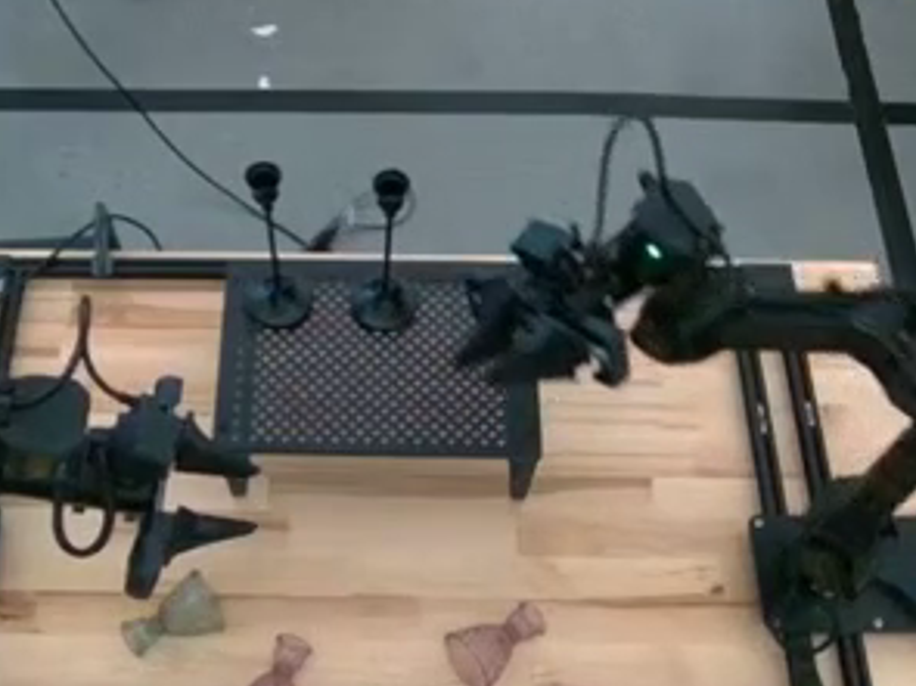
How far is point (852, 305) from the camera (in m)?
0.734
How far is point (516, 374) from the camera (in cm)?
82.0
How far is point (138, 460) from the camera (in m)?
0.725
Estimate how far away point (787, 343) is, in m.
0.782
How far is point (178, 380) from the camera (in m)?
0.823
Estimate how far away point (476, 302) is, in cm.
92.3
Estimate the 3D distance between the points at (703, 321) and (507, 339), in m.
0.165
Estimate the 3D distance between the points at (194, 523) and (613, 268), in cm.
41.6
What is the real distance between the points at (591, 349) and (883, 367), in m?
0.213
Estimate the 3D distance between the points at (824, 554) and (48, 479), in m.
0.693
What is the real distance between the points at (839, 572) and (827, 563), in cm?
1.6
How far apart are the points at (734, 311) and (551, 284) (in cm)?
15.1
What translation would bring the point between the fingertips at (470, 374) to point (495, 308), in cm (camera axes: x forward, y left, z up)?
2.7, -2.5, 5.8
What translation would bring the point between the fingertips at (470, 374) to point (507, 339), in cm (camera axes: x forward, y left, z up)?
4.7, -3.9, 3.2
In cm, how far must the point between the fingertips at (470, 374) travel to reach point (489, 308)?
7.0
